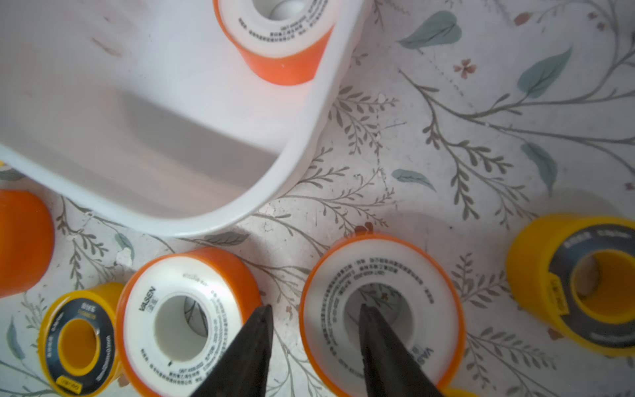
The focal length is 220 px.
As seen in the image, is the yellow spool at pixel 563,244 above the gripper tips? yes
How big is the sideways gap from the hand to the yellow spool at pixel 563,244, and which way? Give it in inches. 4.3 inches to the right
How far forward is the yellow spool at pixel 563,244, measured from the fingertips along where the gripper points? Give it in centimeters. 1.6 centimeters
